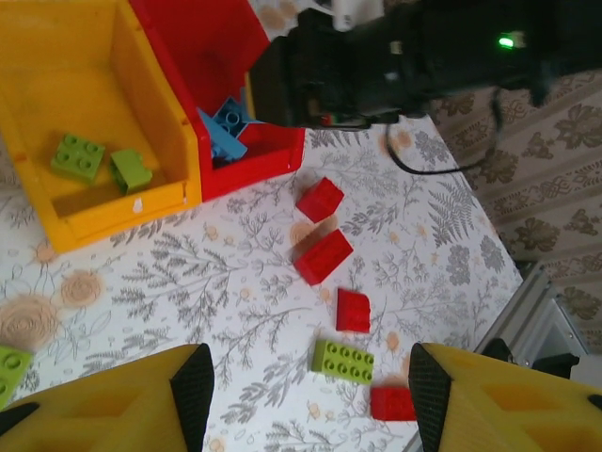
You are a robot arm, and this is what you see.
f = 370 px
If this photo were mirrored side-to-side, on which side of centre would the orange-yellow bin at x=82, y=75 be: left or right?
right
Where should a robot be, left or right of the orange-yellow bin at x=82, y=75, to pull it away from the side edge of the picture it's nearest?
right
